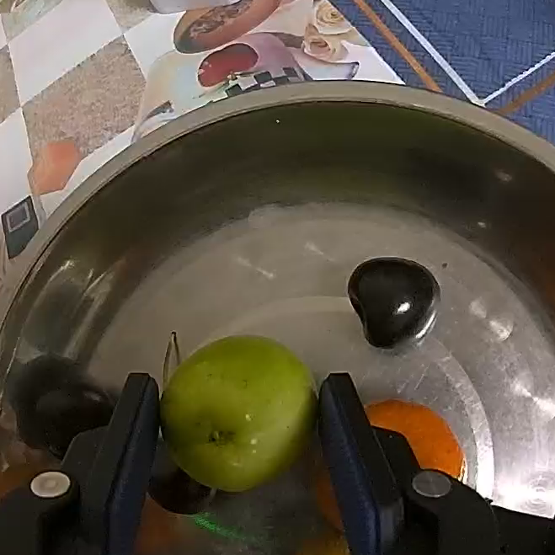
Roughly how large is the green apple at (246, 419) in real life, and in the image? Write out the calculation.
Physical size ≈ 3.5 cm
Opposite edges: (186, 359), (290, 464)
Apparent size = √((290 − 186)² + (464 − 359)²) = 148 px
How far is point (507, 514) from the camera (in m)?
0.074
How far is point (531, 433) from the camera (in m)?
0.129
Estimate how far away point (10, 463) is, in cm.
16.6
